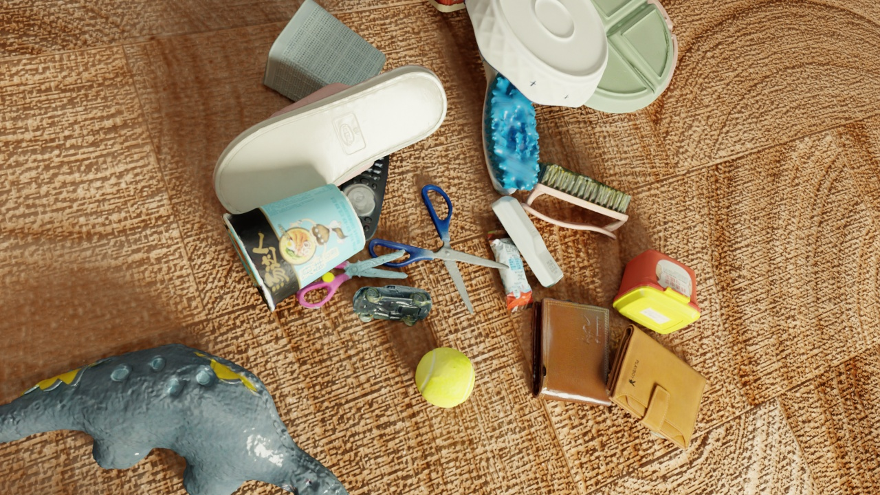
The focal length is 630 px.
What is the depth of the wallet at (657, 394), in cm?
78.1
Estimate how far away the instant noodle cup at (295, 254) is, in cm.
65.8
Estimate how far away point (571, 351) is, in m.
0.755
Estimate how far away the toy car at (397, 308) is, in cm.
71.3
